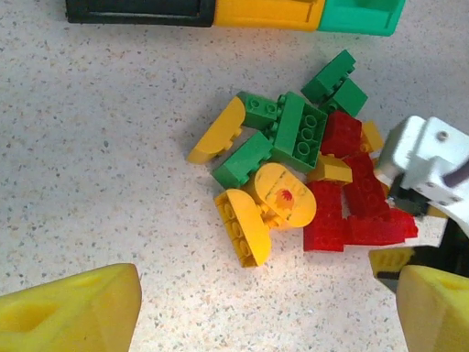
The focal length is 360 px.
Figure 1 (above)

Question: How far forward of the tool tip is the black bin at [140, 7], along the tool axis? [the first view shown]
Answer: 246 mm forward.

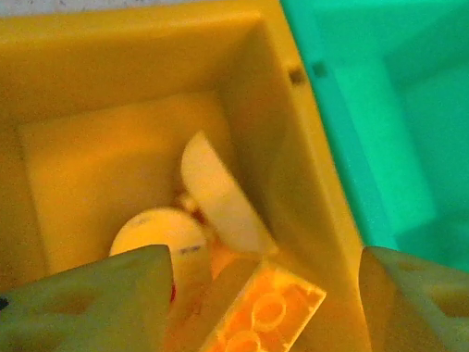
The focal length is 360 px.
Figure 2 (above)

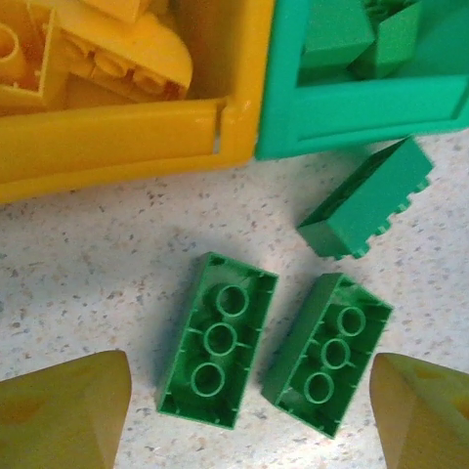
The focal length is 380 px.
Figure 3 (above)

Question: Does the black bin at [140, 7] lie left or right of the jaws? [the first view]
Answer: The black bin at [140, 7]? left.

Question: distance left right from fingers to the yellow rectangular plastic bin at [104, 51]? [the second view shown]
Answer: For the yellow rectangular plastic bin at [104, 51]: 55 mm to the left.

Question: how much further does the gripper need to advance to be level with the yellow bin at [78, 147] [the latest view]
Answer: Close to 57 mm.

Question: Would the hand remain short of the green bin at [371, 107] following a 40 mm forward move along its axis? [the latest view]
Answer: yes

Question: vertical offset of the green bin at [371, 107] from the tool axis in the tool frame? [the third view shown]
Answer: Should be 48 mm up.

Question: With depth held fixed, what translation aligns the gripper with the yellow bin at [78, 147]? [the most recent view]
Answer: Shift it 57 mm to the left and 41 mm up.

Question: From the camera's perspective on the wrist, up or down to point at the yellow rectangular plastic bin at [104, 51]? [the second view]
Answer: Up in the wrist-cam view.

